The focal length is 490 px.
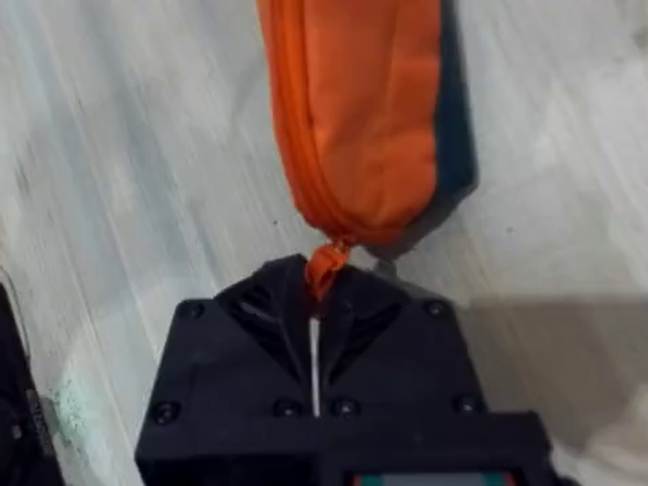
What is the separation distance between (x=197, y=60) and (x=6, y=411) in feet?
0.82

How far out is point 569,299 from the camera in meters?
0.22

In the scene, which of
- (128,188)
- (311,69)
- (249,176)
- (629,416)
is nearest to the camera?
(311,69)

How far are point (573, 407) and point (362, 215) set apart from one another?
12.7 cm

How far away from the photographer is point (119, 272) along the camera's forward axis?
298mm

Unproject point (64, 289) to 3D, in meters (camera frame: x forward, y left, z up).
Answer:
(0.313, 0.166, -0.030)

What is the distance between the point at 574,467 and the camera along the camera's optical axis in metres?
0.22

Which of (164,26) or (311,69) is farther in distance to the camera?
(164,26)

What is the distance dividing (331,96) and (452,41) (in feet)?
0.30

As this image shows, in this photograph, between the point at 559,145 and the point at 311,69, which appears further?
the point at 559,145

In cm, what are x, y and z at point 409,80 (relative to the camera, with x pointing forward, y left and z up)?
(18.9, -3.3, 6.2)

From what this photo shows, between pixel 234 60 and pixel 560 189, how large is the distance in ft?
0.59

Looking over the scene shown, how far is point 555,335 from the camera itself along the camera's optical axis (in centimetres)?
21.8

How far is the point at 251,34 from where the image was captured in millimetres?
265

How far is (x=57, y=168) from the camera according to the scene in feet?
1.03

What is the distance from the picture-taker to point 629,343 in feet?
0.69

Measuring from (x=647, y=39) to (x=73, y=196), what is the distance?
314 mm

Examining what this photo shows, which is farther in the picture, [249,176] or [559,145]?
[249,176]

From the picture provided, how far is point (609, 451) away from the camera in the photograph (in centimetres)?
21.3

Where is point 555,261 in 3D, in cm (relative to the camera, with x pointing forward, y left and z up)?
(21.8, -10.1, -0.8)

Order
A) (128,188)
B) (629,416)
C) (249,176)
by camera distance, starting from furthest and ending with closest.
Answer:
(128,188), (249,176), (629,416)

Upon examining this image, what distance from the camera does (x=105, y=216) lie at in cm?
30.1

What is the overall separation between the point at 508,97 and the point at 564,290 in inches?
3.50
